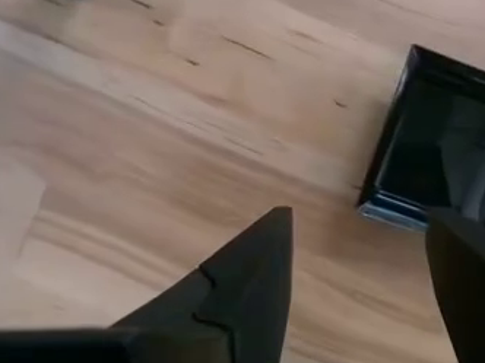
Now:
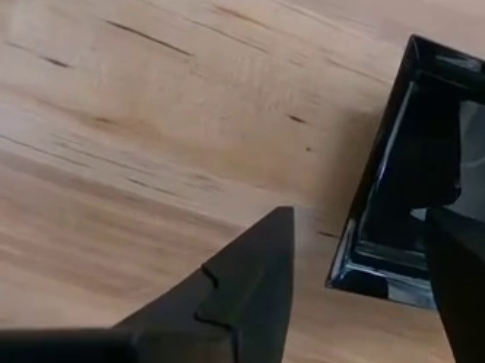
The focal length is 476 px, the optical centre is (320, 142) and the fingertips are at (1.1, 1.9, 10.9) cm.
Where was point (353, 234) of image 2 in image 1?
[372, 186]
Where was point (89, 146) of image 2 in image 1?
[206, 116]
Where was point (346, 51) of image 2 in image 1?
[374, 61]
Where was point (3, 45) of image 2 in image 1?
[163, 51]
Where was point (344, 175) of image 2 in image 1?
[366, 145]
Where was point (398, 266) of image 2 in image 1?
[406, 209]
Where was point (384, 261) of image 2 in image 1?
[397, 205]
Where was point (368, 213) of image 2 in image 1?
[384, 169]
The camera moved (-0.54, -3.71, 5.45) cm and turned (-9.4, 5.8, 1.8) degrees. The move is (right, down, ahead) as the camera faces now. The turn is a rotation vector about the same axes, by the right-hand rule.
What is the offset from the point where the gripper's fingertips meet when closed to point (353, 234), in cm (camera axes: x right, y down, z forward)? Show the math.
In image 1: (372, 186)
Lens distortion: small
Without the rotation = (372, 186) rotated by (9.4, -5.8, -1.8) degrees = (324, 107)
Parallax in y = 107 - 234 = -127 px
Pixels from centre = 107 - 142 = -35 px
Depth = (focal length * move down - pixels from centre * move ahead) / parallax = (476 * (-3.71) - (-35) * 5.45) / (-127) = (-1765.96 - (-190.75)) / (-127) = -1575.21 / (-127) = 12.4 cm
Right of the camera = (x - centre x) * depth / focal length = (353 - 320) * 12.4 / 476 = 0.9 cm
Down from the camera = (y - centre y) * depth / focal length = (234 - 142) * 12.4 / 476 = 2.4 cm
From the fingertips = (right, down, depth) - fingertips = (0.9, 2.4, 12.4) - (1.1, 1.9, 10.9) = (-0.2, 0.5, 1.5) cm
Between the fingers? maybe
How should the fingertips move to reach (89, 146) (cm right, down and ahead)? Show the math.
In image 1: (206, 116)
Lens distortion: small
Without the rotation = (206, 116) rotated by (9.4, -5.8, -1.8) degrees = (148, 39)
Parallax in y = 39 - 146 = -107 px
Pixels from centre = 39 - 142 = -103 px
Depth = (focal length * move down - pixels from centre * move ahead) / parallax = (476 * (-3.71) - (-103) * 5.45) / (-107) = (-1765.96 - (-561.35)) / (-107) = -1204.61 / (-107) = 11.3 cm
Right of the camera = (x - centre x) * depth / focal length = (89 - 320) * 11.3 / 476 = -5.5 cm
Down from the camera = (y - centre y) * depth / focal length = (146 - 142) * 11.3 / 476 = 0.1 cm
From the fingertips = (right, down, depth) - fingertips = (-5.5, 0.1, 11.3) - (1.1, 1.9, 10.9) = (-6.6, -1.8, 0.4) cm
Between the fingers? no
